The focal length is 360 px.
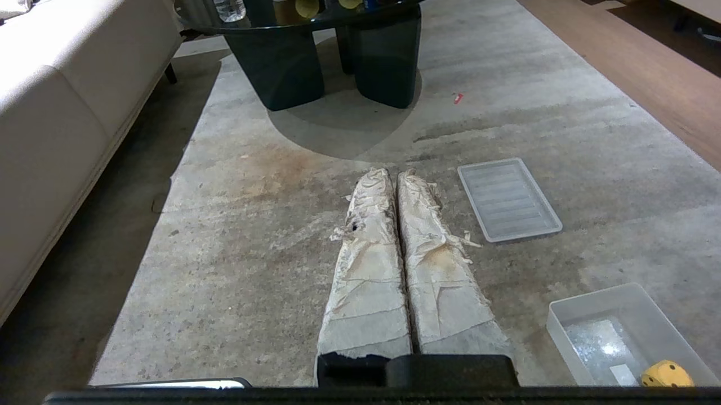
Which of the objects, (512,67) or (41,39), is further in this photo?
(512,67)

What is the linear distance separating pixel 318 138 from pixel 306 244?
0.453m

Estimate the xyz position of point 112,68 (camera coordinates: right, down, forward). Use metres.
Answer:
(-0.793, -0.445, 1.159)

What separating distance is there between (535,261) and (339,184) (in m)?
0.562

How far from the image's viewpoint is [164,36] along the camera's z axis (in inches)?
59.07

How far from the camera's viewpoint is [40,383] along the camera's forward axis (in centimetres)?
79.2

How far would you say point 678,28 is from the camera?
4.736ft

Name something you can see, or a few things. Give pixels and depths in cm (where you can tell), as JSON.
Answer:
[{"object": "ribbed panel", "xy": [509, 199], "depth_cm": 95.3}, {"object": "clear box", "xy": [630, 332]}]

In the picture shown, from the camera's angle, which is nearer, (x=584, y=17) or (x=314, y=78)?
(x=314, y=78)

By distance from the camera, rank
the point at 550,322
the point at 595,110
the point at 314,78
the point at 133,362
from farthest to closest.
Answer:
the point at 314,78 → the point at 595,110 → the point at 133,362 → the point at 550,322

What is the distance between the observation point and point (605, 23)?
1.565m

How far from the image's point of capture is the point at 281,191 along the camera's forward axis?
1100 millimetres

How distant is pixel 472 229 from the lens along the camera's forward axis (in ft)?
2.974

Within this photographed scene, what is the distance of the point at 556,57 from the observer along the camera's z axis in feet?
4.676

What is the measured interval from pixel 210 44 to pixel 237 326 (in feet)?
5.712

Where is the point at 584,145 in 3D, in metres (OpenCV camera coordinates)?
(0.656, -0.179, 1.060)

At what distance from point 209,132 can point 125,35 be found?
1.348 ft

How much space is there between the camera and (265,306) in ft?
2.766
